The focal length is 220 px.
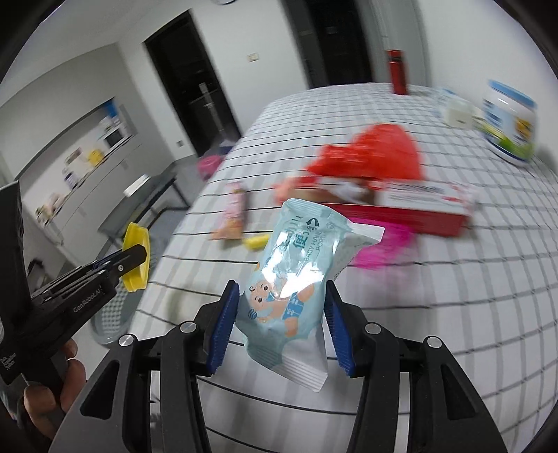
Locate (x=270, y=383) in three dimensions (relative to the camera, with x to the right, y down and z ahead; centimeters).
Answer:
(-0.9, 12.2, 14.9)

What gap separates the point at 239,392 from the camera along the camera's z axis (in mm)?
148

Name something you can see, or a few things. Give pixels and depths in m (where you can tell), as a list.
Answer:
- checked tabletop (453, 296): 0.146 m
- yellow ring (135, 280)
- red box (411, 209): 0.186 m
- pink snack wrapper (232, 216): 0.283 m
- white tub (509, 122)
- red bag (377, 153): 0.208 m

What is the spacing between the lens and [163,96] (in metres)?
2.066

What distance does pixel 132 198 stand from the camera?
1.476 m

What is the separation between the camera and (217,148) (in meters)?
2.758

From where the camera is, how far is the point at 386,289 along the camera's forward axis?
0.177 metres

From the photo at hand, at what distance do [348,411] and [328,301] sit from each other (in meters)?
0.104

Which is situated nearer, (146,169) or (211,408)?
(211,408)

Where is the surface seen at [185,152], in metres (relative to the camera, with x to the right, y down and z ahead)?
(-1.402, -1.262, 2.770)

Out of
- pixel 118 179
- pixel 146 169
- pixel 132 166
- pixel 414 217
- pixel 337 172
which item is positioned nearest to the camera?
pixel 414 217

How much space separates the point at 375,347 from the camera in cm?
6.3

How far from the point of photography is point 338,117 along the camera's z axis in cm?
48.9

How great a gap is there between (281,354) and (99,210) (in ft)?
8.831

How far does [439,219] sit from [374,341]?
7.12 inches

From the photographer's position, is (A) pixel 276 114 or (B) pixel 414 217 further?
(A) pixel 276 114

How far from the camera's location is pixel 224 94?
203.0cm

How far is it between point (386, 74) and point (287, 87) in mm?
1530
